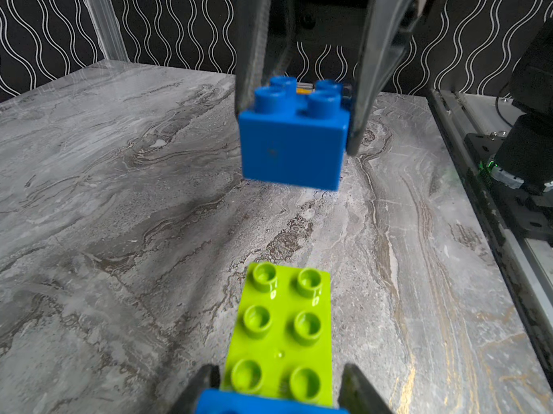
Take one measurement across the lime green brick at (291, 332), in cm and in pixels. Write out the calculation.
Actual size ≈ 3.1 cm
Edges: (235, 324), (331, 338)
Size in pixels = √((331 - 235)² + (338 - 324)²) = 97 px
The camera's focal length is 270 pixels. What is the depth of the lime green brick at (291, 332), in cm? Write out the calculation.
Depth = focal length · actual size / size in pixels = 270 · 3.1 / 97 = 8.6 cm
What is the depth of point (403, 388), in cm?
17.5
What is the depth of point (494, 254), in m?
0.260
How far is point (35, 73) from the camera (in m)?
0.507
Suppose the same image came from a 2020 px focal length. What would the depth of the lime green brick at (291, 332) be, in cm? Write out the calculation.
Depth = focal length · actual size / size in pixels = 2020 · 3.1 / 97 = 64.6 cm
